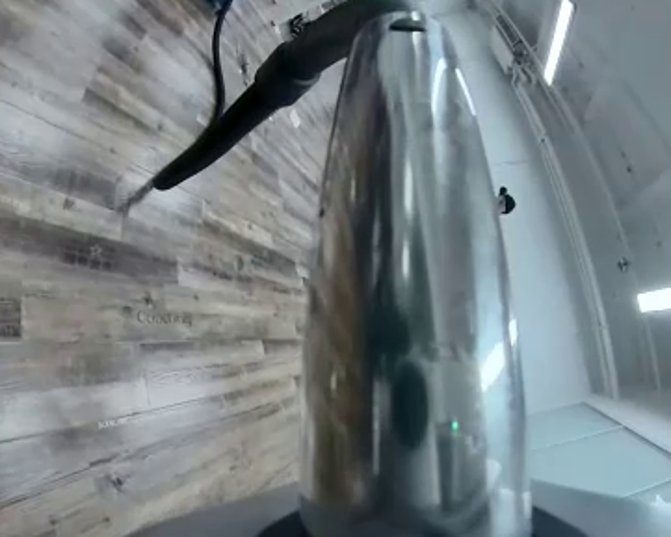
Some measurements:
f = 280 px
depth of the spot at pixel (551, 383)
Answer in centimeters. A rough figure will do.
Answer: Measured from the camera, the spot at pixel (551, 383) is 286 cm away.
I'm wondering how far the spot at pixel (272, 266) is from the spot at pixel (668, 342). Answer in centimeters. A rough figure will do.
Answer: The distance from the spot at pixel (668, 342) to the spot at pixel (272, 266) is 428 cm.
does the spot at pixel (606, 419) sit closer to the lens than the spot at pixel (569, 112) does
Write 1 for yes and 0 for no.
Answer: 1
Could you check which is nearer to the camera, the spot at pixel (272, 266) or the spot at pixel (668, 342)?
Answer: Checking the spot at pixel (272, 266) against the spot at pixel (668, 342), the one with less depth is the spot at pixel (272, 266).
